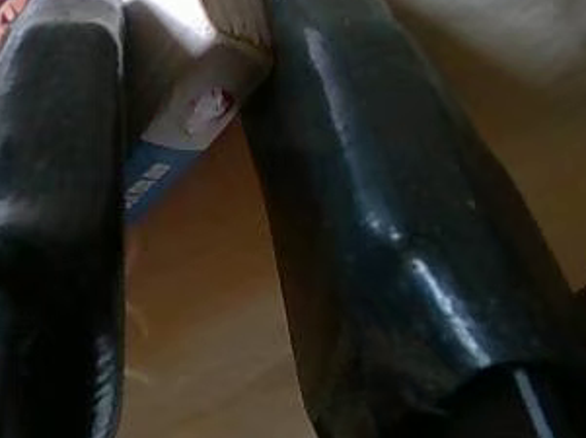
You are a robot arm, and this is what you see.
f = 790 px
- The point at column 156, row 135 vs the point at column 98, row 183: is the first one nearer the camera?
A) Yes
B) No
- B
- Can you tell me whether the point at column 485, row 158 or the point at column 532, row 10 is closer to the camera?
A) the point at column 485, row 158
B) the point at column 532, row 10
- A
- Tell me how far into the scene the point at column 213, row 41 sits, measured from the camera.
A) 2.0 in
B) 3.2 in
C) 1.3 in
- B
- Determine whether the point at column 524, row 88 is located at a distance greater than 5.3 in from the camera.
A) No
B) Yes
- A
